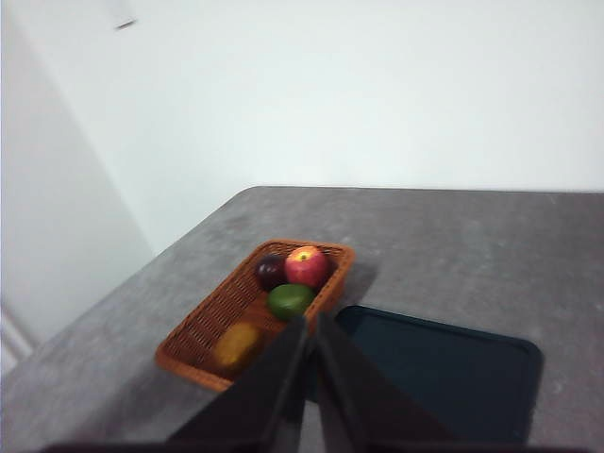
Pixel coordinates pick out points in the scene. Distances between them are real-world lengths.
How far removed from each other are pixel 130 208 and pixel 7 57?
59.3cm

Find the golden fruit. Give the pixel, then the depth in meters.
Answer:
(237,344), 0.561 meters

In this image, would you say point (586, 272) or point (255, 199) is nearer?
point (586, 272)

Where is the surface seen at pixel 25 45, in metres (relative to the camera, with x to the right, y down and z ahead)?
(-0.815, -0.517, 1.220)

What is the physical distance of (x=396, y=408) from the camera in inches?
2.95

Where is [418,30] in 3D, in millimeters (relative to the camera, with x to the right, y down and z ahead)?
(180, -323, 709)

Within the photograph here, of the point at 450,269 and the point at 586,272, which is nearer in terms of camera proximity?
the point at 586,272

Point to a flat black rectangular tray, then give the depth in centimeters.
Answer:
(444, 369), 50.5 centimeters

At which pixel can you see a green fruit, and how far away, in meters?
(291, 300), 0.607 meters

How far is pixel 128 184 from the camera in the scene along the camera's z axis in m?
1.480

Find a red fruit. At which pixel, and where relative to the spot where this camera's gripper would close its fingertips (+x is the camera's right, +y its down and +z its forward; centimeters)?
(307, 267), offset (-0.5, 3.4, 51.5)

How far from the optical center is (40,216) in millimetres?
1332

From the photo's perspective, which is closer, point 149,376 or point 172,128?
point 149,376

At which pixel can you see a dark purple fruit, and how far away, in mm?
[272, 272], 673 mm

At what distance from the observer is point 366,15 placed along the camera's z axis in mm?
740

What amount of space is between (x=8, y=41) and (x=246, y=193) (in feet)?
2.649

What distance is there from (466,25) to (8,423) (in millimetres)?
927

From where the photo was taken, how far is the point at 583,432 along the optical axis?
1.332ft

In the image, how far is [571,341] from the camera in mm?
493

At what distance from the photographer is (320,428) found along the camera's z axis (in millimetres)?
488

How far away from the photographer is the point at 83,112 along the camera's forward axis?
4.449ft

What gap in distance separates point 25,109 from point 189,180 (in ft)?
1.676
